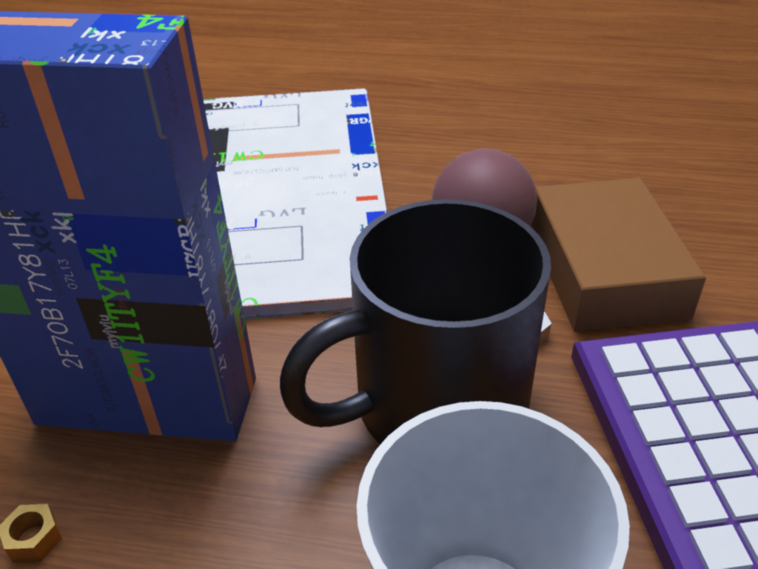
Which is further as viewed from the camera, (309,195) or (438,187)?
(309,195)

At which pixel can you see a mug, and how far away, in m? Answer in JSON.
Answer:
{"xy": [435, 283], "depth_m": 0.365}

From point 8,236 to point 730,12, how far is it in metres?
0.627

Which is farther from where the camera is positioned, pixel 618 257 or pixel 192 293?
pixel 618 257

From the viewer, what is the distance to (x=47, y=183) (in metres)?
0.264

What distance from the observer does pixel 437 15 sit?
689mm

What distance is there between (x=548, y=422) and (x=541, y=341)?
0.133 metres

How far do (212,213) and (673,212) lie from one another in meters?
0.292

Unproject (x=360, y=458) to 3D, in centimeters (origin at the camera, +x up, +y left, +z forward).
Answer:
(-7.5, 0.8, 33.9)

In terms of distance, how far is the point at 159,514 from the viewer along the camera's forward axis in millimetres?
321

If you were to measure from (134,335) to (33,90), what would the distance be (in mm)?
105

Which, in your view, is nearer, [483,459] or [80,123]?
[80,123]

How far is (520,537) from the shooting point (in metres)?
0.286

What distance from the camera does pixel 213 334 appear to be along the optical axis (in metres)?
0.305

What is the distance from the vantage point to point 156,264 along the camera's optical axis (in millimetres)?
282

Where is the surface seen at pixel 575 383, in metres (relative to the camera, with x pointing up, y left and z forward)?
(-0.046, -0.092, 0.368)

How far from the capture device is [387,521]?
0.258m

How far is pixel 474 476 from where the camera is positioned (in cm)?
27.8
